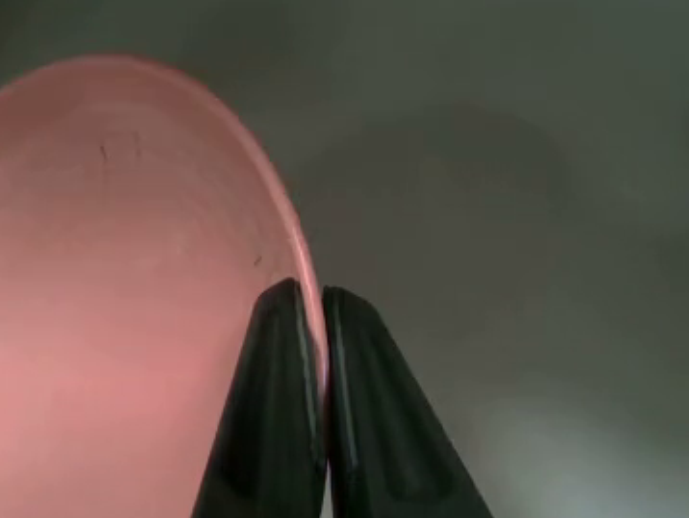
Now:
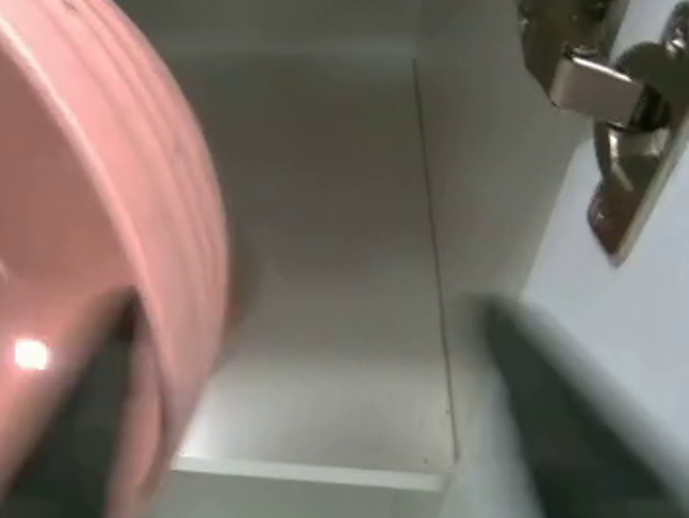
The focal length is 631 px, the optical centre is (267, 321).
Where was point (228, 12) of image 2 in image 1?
out of view
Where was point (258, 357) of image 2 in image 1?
[490, 393]
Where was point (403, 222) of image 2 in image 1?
out of view
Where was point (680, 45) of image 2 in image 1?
out of view
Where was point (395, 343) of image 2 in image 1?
out of view
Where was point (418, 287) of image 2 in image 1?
out of view
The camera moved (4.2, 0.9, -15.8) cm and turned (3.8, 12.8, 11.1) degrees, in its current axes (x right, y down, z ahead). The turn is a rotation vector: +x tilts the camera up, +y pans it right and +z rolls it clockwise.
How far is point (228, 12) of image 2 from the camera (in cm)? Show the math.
Same point in image 1: out of view, so can't triangulate
Depth by eye ≈ 65.3 cm
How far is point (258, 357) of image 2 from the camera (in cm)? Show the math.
Same point in image 1: (490, 393)
Lens distortion: small
With the camera's turn undone = (490, 393) rotated by (-3.8, -12.8, -11.1) degrees = (356, 401)
Disparity in x = 356 - 258 = 98 px
Pixels from centre = 356 - 267 = 89 px
Depth = (focal length × move right - pixels from centre × move ahead) / disparity = (631 × 4.2 - 89 × (-15.8)) / 98 = (2650.2 - (-1406.2)) / 98 = 4056.4 / 98 = 41.4 cm
